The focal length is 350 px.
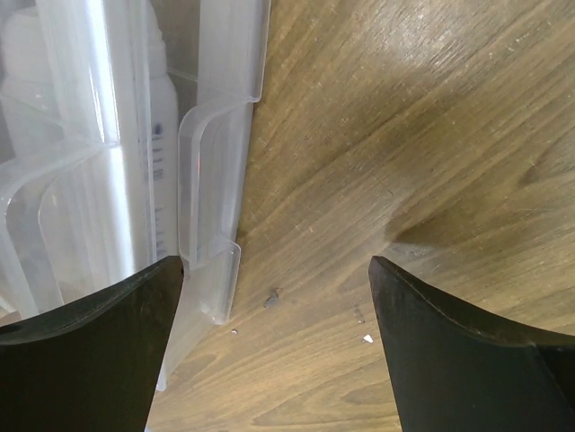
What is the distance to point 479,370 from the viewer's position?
0.065 metres

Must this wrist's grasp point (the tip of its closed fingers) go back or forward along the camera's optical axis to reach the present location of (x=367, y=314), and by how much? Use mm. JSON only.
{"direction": "forward", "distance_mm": 36}

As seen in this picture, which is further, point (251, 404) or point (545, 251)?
point (251, 404)

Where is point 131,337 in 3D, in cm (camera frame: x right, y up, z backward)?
(-4.7, -3.4, -10.3)

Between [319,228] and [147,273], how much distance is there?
0.274ft

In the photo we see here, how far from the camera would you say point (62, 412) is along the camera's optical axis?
73 mm

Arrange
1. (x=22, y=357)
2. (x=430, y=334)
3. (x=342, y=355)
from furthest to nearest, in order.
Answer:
(x=342, y=355), (x=430, y=334), (x=22, y=357)

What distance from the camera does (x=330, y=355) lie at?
0.705ft

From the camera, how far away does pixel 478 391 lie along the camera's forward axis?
6.5cm

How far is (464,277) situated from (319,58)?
4.27 inches

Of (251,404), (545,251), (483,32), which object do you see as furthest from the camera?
(251,404)

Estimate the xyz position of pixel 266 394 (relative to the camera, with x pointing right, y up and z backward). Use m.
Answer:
(-0.018, -0.136, -0.274)

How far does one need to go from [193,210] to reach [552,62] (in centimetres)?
15.3

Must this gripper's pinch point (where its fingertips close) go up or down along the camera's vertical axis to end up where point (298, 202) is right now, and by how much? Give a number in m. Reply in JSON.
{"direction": "up", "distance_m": 0.027}

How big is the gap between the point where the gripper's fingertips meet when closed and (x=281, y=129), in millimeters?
60

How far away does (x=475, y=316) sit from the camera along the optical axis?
0.083 meters

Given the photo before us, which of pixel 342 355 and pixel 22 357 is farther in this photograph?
pixel 342 355

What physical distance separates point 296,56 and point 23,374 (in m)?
0.131

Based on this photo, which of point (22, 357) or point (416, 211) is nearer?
point (22, 357)

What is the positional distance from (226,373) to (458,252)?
0.218 m

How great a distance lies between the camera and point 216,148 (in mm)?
167

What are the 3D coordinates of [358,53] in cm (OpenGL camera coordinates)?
(2.5, 6.1, -12.8)

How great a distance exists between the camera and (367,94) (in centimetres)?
13.3

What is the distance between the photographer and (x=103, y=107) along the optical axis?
11.5 centimetres

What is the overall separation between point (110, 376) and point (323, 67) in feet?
0.412

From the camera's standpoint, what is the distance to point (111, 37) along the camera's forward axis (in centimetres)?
10.6

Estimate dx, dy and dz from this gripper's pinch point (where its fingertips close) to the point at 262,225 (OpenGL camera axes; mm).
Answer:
(-8, 16, -42)
